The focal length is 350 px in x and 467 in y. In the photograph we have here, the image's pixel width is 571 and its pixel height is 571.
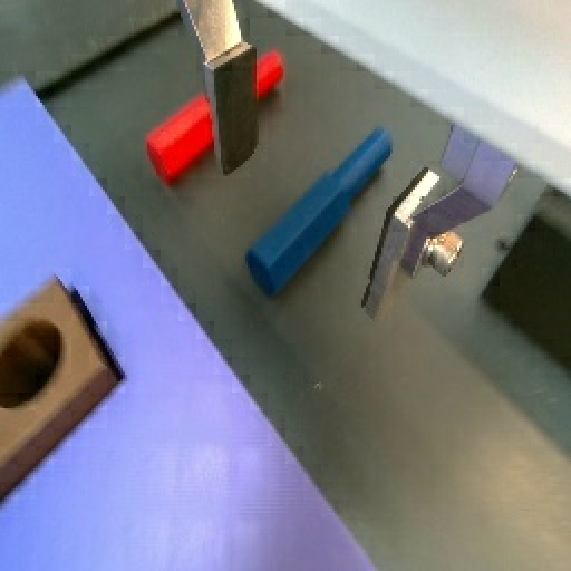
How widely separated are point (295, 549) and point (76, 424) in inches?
2.50

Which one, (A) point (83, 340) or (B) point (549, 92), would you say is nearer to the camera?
(B) point (549, 92)

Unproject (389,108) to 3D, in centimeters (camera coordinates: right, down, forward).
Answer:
(7.5, -9.2, 23.6)

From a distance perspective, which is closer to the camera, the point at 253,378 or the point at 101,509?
the point at 101,509

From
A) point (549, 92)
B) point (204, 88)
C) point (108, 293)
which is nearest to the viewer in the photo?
point (549, 92)

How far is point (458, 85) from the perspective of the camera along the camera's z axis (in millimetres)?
61

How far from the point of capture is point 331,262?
0.602ft

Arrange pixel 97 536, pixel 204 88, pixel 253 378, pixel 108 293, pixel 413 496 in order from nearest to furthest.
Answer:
pixel 97 536
pixel 108 293
pixel 413 496
pixel 253 378
pixel 204 88

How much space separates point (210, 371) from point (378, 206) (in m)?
0.135

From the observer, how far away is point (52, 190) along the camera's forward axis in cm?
13.2

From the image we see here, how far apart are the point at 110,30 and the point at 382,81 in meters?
0.201

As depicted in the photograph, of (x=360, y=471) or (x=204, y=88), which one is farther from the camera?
(x=204, y=88)

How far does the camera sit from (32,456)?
0.290 ft

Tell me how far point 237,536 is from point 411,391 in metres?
0.099

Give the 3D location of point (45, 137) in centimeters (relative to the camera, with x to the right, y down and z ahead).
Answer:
(-9.7, -4.7, 14.5)

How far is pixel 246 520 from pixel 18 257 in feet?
0.334

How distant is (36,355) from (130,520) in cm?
4.9

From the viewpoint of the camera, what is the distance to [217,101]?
0.144 metres

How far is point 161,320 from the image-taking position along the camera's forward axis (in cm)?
10.9

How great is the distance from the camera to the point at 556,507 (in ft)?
0.442

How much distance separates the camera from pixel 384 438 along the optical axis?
0.146 meters

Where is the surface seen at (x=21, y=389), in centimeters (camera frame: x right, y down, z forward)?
(-7.5, 2.2, 10.0)

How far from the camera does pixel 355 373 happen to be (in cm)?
15.8
